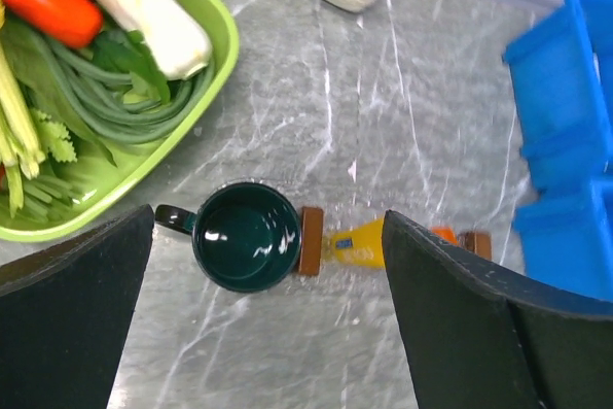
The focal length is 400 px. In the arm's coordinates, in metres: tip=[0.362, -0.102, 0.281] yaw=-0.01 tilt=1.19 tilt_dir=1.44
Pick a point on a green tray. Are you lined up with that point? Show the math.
Green tray: pixel (104, 182)
Where the gripper would land if lowered straight down: (204, 260)
Error right in the picture ≈ -0.098 m
Error up in the picture ≈ 0.070 m
Picture right, in the arm's axes = (cos(yaw), sin(yaw)) = (cos(-0.01), sin(-0.01)) = (1.000, -0.010)
Picture up, in the arm's axes = (-sin(yaw), cos(yaw)) = (0.010, 1.000)
Move = error right × picture right + error up × picture up = -0.098 × (1.000, -0.010) + 0.070 × (0.010, 1.000) = (-0.097, 0.071) m
New position = tip + move = (0.362, -0.102) + (-0.097, 0.071) = (0.265, -0.031) m
Distance to move = √((-0.097)² + 0.071²) = 0.120 m
Lined up (within 0.02 m)? 0.120 ≥ 0.02, so no
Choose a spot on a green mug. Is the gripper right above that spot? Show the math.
Green mug: pixel (246, 229)
Where the gripper would land if lowered straight down: (204, 260)
Error right in the picture ≈ 0.040 m
Error up in the picture ≈ 0.031 m
Picture right, in the arm's axes = (cos(yaw), sin(yaw)) = (cos(-0.01), sin(-0.01)) = (1.000, -0.010)
Picture up, in the arm's axes = (-sin(yaw), cos(yaw)) = (0.010, 1.000)
Move = error right × picture right + error up × picture up = 0.040 × (1.000, -0.010) + 0.031 × (0.010, 1.000) = (0.040, 0.031) m
New position = tip + move = (0.362, -0.102) + (0.040, 0.031) = (0.402, -0.071) m
Distance to move = √(0.040² + 0.031²) = 0.051 m
Lined up (within 0.02 m)? 0.051 ≥ 0.02, so no
